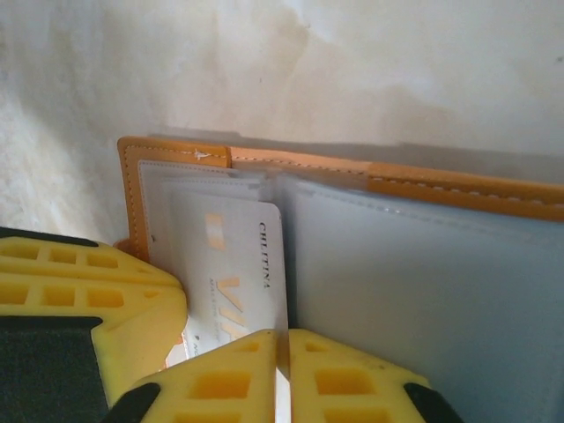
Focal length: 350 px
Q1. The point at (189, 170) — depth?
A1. 11.0 cm, roughly.

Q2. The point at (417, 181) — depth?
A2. 6.8 cm, roughly.

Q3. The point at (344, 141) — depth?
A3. 8.1 cm, roughly.

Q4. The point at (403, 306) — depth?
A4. 6.9 cm, roughly.

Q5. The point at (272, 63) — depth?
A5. 8.8 cm, roughly.

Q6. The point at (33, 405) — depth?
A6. 8.4 cm, roughly.

